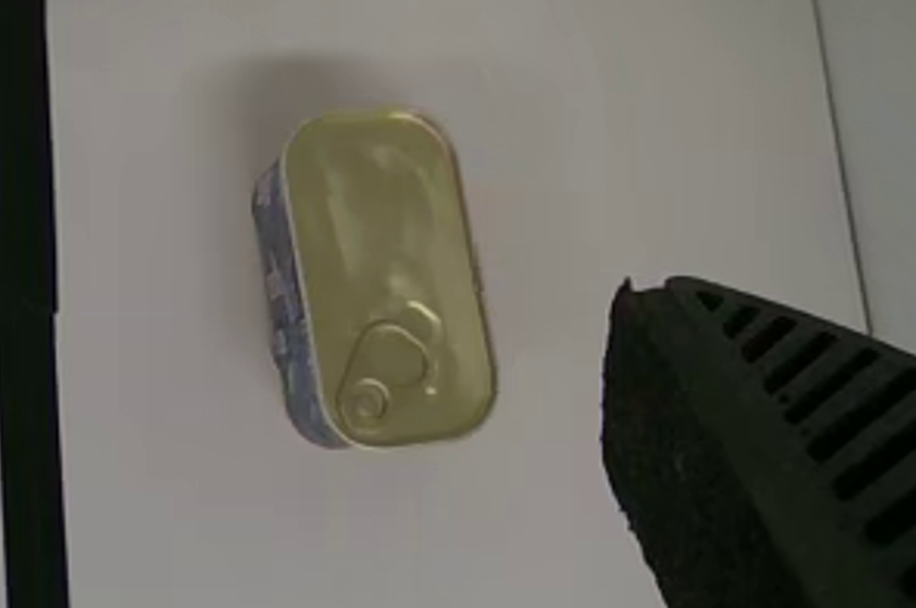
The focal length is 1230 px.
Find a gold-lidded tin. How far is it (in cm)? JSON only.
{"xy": [361, 218], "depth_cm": 35.8}
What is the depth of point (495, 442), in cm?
40.6
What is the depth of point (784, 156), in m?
0.464
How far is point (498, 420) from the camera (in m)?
0.408
